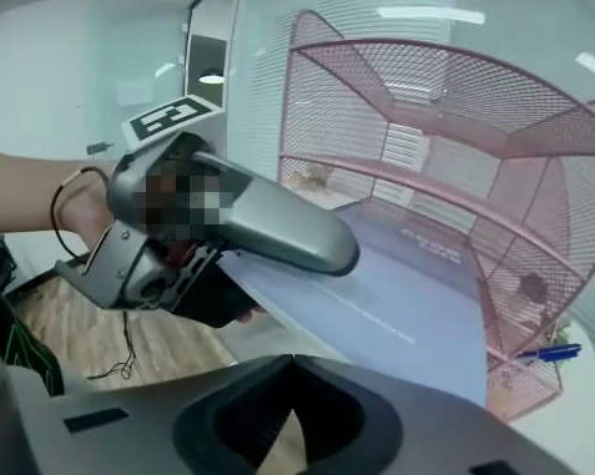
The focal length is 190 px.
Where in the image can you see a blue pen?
(548, 354)

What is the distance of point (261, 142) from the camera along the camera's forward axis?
3.041ft

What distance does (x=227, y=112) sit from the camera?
102.8cm

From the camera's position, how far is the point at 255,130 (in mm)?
931

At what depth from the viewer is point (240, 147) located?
1.050 metres

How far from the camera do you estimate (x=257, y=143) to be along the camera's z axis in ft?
3.116
